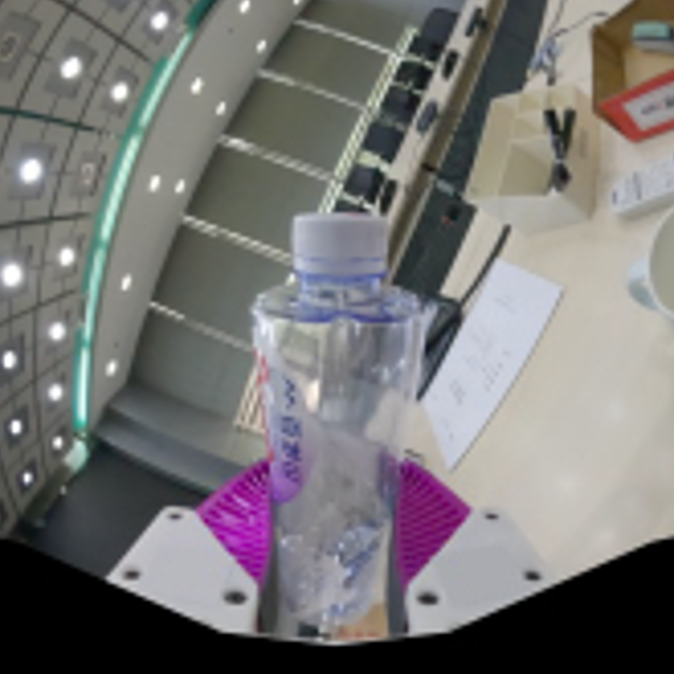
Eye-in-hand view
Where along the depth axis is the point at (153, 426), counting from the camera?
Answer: about 438.1 cm
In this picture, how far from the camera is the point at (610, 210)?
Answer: about 28.4 cm
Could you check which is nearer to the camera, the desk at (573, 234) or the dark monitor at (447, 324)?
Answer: the desk
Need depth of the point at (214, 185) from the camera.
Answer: about 491.0 cm
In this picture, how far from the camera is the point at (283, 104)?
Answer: about 474.4 cm
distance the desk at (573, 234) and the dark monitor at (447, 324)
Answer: about 29.9 cm
